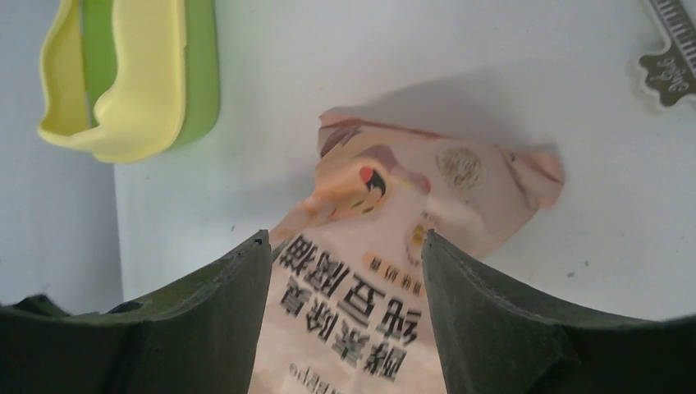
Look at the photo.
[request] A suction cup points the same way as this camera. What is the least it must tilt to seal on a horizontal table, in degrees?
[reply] 34
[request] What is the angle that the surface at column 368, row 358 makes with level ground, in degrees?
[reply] 20
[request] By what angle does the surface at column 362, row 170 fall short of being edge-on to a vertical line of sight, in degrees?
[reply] 78
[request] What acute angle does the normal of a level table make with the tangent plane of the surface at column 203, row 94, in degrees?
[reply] 17
